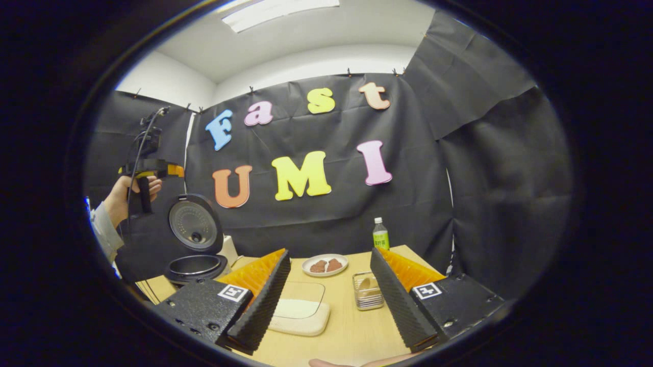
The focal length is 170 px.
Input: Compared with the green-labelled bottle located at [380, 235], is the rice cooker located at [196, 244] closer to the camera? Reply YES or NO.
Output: YES.
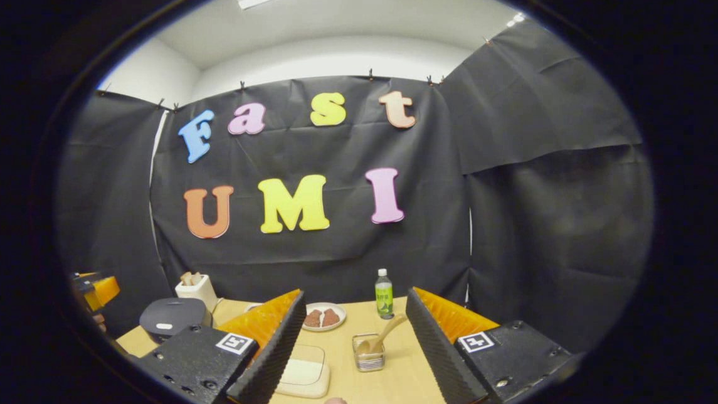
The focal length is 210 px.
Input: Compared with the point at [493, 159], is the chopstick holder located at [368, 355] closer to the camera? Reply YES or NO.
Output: YES.
